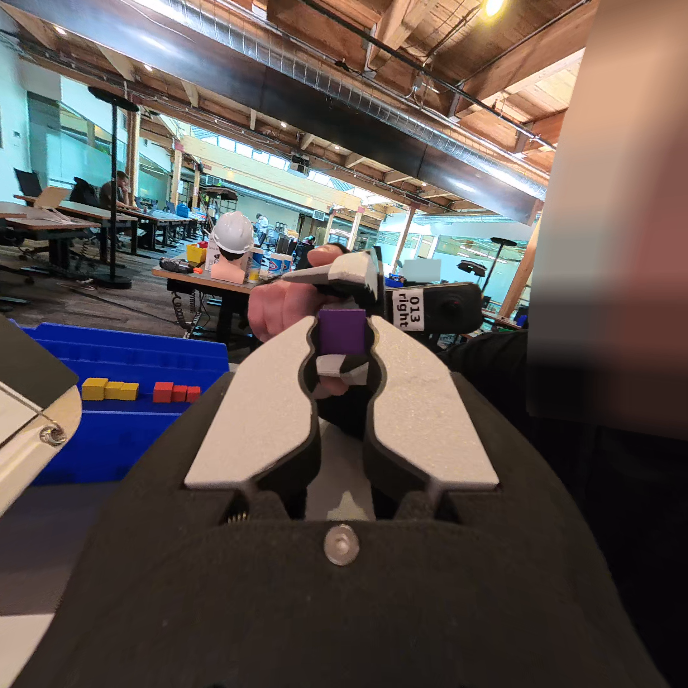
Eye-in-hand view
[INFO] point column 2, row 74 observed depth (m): 4.42
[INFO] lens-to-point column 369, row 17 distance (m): 3.03
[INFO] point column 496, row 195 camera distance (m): 4.68
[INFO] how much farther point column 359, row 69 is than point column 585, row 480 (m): 3.13
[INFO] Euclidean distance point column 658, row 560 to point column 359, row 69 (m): 4.69
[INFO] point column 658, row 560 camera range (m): 0.24
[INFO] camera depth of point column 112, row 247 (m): 3.29
